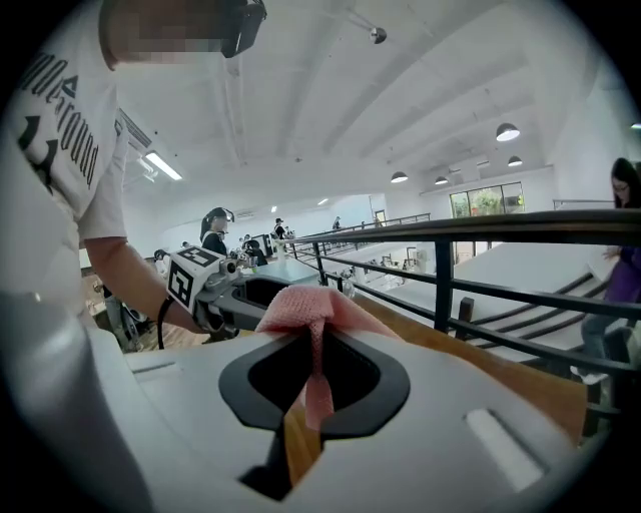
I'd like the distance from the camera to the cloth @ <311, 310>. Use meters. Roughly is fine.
About 0.1 meters from the camera.
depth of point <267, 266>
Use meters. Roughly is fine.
Close to 2.0 meters.
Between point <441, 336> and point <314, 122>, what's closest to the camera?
Point <441, 336> is the nearer one.
